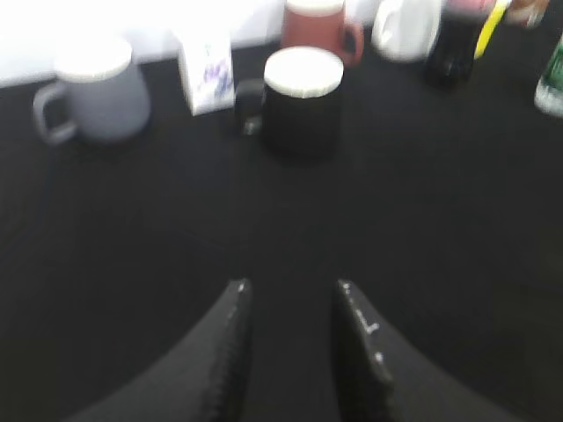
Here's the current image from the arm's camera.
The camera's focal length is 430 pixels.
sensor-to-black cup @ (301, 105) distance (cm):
41.7
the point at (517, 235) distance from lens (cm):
39.6
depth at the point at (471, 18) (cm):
50.5
